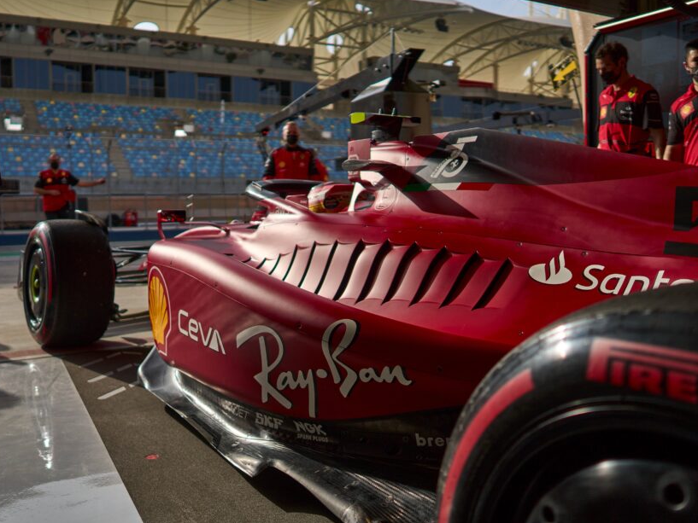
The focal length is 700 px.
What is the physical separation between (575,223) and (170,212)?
2.89m

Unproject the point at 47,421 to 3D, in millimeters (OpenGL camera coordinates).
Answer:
(-1379, -736, -3263)

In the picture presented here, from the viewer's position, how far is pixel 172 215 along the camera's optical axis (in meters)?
4.30

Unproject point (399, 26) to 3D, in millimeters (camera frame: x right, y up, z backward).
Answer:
(3214, 14935, -44520)

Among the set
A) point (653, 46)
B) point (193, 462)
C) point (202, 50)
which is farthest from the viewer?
point (202, 50)

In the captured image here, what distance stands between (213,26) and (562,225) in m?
45.7

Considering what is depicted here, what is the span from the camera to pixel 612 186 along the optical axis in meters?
1.95

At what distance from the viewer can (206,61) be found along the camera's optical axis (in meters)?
38.2

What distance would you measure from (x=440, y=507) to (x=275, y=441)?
150 cm

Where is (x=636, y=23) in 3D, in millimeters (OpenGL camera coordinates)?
(1832, 1517, -4393)

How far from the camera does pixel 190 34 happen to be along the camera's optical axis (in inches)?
1573

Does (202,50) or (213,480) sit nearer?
(213,480)

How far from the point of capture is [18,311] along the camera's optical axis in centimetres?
654

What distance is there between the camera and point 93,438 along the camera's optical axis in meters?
3.02

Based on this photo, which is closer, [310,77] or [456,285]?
[456,285]

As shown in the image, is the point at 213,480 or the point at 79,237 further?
the point at 79,237

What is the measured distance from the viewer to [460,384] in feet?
6.28

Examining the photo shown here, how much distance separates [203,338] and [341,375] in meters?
0.90

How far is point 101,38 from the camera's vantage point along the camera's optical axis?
35.5 m

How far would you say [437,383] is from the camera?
1.96m

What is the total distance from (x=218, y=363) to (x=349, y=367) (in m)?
0.80

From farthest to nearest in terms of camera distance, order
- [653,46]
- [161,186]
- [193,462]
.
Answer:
[161,186] > [653,46] > [193,462]

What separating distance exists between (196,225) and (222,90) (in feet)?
118
